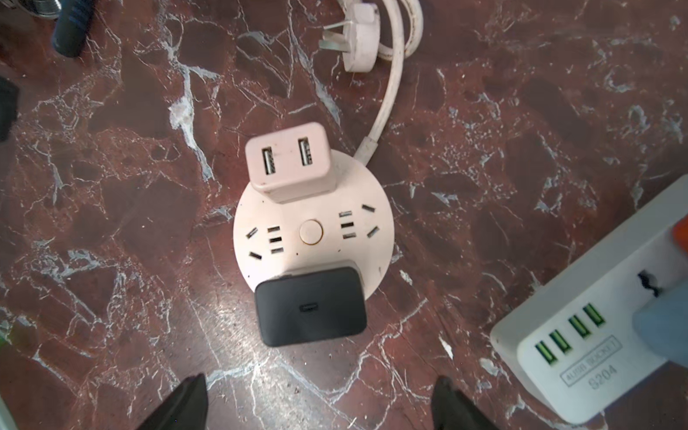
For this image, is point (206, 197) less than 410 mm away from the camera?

Yes

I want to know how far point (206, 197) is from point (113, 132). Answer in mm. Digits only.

96

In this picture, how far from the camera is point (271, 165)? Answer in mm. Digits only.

142

